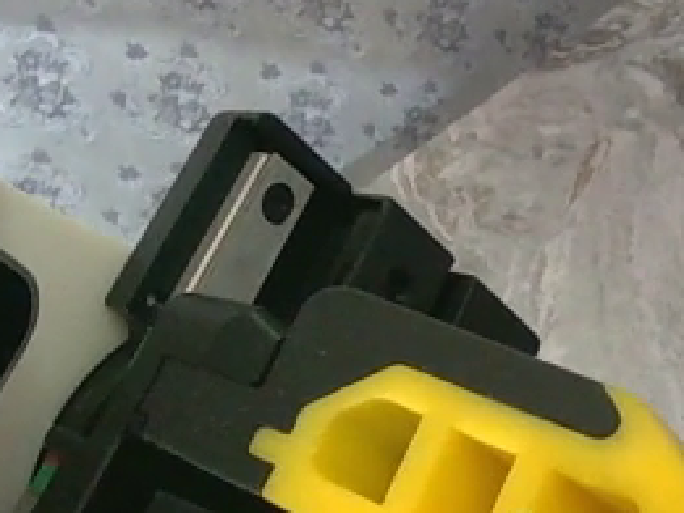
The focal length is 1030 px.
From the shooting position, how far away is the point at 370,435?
11.5cm

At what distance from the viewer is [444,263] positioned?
16.6 cm

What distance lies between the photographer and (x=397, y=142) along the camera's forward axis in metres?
0.753

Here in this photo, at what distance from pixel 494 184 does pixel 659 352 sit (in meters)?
0.177

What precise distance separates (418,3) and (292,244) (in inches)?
22.44

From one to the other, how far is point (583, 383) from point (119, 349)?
0.225 ft

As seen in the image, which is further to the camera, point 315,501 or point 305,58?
point 305,58

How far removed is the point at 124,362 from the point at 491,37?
0.623 metres

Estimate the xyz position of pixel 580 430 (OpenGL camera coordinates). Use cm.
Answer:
(2.5, -1.8, -10.4)

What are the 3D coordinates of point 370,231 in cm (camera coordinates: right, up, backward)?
(0.5, 0.4, -15.6)

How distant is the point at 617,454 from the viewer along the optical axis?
4.00 inches

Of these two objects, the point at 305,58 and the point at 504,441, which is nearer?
the point at 504,441

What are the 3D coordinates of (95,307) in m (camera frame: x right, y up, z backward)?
(-0.033, -0.007, -0.143)

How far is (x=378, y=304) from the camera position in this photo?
11.8 cm

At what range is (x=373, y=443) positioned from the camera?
0.379 feet

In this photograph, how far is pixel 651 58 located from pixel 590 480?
22.08 inches

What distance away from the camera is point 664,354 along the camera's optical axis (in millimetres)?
482

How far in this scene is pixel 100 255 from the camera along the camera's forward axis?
0.143 metres

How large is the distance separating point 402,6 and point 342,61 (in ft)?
0.181

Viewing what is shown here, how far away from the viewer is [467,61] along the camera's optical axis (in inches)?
28.78

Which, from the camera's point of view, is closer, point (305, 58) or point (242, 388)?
point (242, 388)
